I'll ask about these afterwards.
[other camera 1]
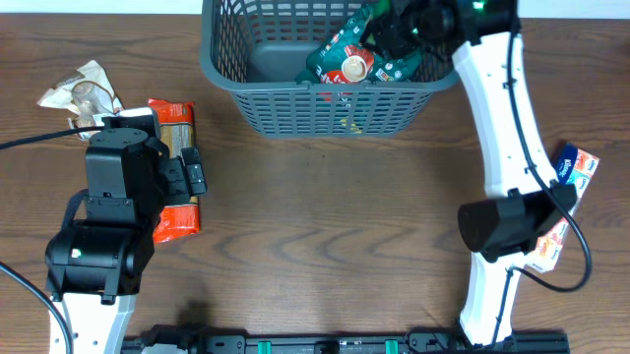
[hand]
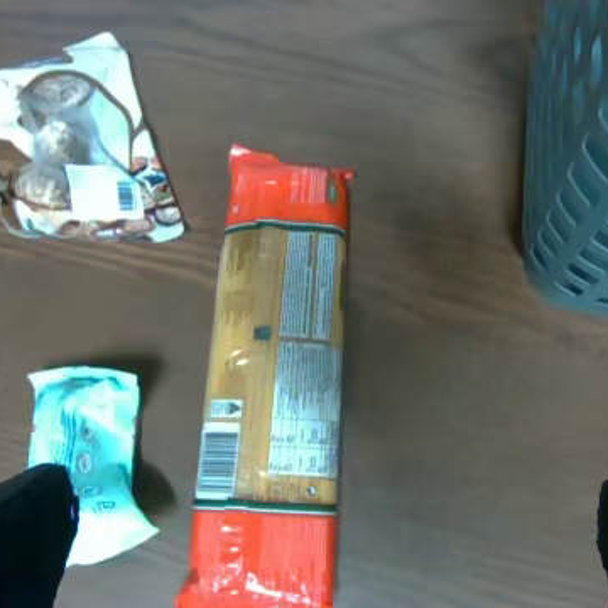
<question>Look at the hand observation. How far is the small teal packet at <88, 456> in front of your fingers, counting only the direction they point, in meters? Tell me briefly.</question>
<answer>About 0.180 m along the axis.</answer>
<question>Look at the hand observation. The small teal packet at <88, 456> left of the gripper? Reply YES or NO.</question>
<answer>YES</answer>
